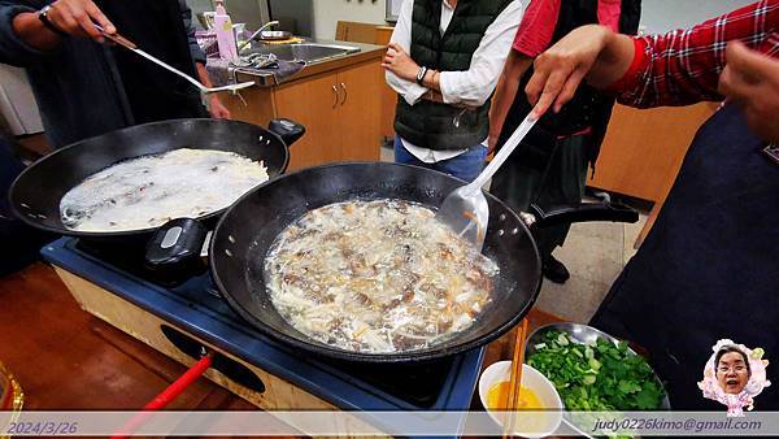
**Question:** What's the range from the camera to the gas stove @ (248, 347)?
Options: 96.4 cm | 22.5 cm | 199.6 cm | 46.6 cm
**Answer:** 46.6 cm

